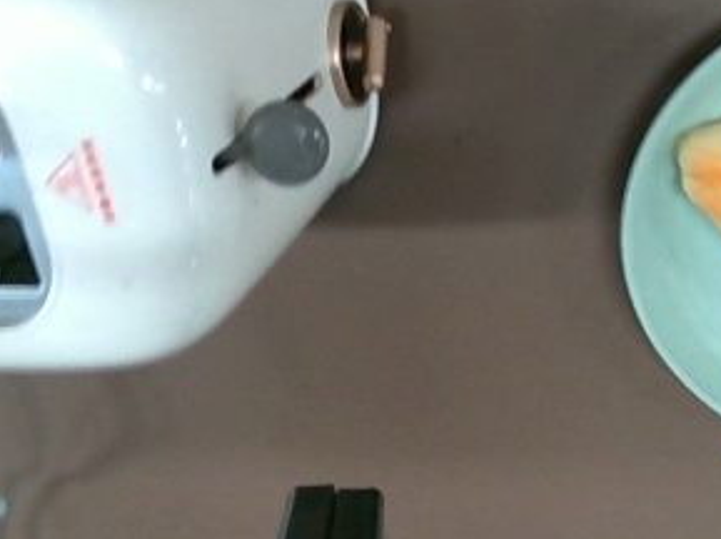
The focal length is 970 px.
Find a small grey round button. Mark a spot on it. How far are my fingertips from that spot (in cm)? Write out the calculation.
Where the fingertips would meet: at (344, 519), depth ~ 15.5 cm
Small grey round button: at (285, 143), depth ~ 25.8 cm
Forward = object depth - fingertip depth = 25.8 - 15.5 = 10.3 cm
Right of the fingertips ~ -2.2 cm
Down from the fingertips ~ -6.6 cm
Straight-line distance = sqrt(forward**2 + right**2 + down**2) = sqrt(10.3**2 + (-2.2)**2 + (-6.6)**2) = 12.4 cm
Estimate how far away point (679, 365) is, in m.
0.390
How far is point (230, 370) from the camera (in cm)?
48.3
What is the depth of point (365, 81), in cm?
34.5
